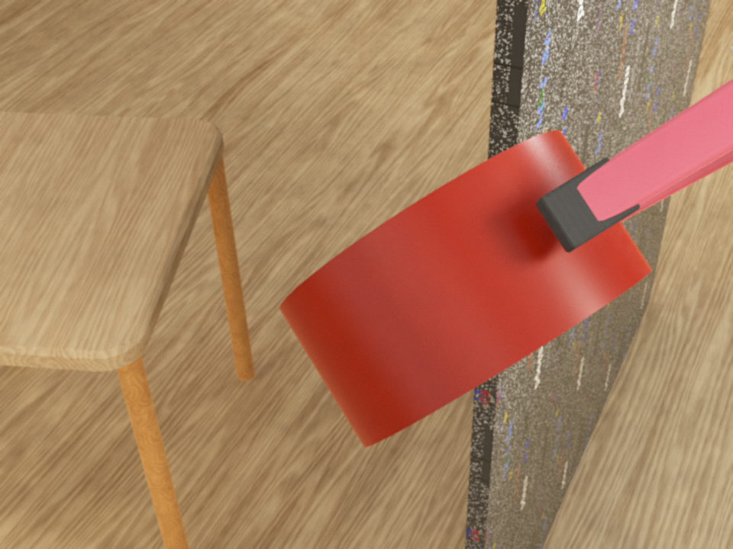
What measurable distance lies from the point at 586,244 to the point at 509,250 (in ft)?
0.08

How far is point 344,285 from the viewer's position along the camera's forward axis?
0.27m

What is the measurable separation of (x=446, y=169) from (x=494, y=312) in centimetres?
180.0

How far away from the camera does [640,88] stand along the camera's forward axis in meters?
1.06

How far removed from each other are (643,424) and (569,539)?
242mm

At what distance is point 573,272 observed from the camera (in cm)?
26.6

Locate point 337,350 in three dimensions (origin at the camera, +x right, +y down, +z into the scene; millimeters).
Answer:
(-8, 21, 281)

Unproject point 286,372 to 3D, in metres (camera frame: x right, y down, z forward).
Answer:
(-0.127, 0.156, 1.639)

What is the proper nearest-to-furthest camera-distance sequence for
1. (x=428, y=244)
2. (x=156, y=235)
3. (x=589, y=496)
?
(x=428, y=244)
(x=156, y=235)
(x=589, y=496)

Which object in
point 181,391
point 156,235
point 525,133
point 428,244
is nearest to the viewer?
point 428,244

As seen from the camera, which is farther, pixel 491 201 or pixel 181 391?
pixel 181 391

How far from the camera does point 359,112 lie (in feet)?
7.25

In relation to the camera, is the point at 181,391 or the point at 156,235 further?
the point at 181,391

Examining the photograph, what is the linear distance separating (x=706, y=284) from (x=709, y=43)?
2.825 ft

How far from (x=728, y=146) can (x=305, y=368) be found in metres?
1.41

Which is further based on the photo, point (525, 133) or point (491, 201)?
point (525, 133)

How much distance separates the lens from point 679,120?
25.7cm

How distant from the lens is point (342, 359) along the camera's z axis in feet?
0.92

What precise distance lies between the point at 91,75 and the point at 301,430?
1.19m

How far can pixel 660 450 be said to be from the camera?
1500mm

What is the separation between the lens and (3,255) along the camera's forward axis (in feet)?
3.79

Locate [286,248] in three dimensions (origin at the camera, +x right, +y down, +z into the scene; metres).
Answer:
(-0.145, -0.046, 1.872)

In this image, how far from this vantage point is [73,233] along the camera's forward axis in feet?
3.88
